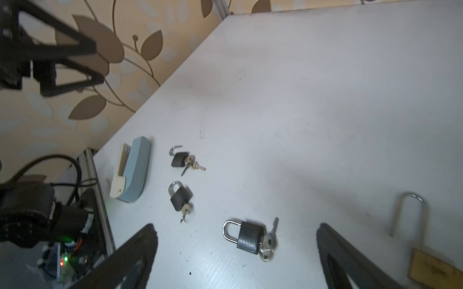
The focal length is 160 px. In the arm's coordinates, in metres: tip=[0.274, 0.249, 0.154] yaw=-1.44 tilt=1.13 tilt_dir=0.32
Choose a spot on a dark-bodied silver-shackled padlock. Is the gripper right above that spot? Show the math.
Dark-bodied silver-shackled padlock: at (256, 242)
Where the gripper would land: (279, 250)
Gap right in the picture ~ -0.025 m
Gap up in the picture ~ 0.009 m
Picture right, in the arm's axes = (cos(yaw), sin(yaw)) = (cos(-1.44), sin(-1.44)) = (0.130, -0.991)
Picture up, in the arm's axes = (-sin(yaw), cos(yaw)) = (0.991, 0.130)
Move = gap right * picture right + gap up * picture up = -0.025 * (0.130, -0.991) + 0.009 * (0.991, 0.130) = (0.006, 0.026) m
Target = tip + move = (0.274, 0.249) + (0.006, 0.026) = (0.280, 0.275) m
Length of the move = sqrt(0.006**2 + 0.026**2) = 0.027 m
Lined up (within 0.02 m)? 0.027 >= 0.02, so no
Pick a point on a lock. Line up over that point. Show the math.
Lock: at (180, 157)
Where the gripper would land: (279, 250)
Gap right in the picture ~ -0.178 m
Gap up in the picture ~ 0.163 m
Picture right, in the arm's axes = (cos(yaw), sin(yaw)) = (cos(-1.44), sin(-1.44)) = (0.130, -0.991)
Picture up, in the arm's axes = (-sin(yaw), cos(yaw)) = (0.991, 0.130)
Move = gap right * picture right + gap up * picture up = -0.178 * (0.130, -0.991) + 0.163 * (0.991, 0.130) = (0.138, 0.198) m
Target = tip + move = (0.274, 0.249) + (0.138, 0.198) = (0.412, 0.447) m
Length of the move = sqrt(0.138**2 + 0.198**2) = 0.241 m
Lined up to begin with (within 0.02 m)? 0.241 >= 0.02, so no
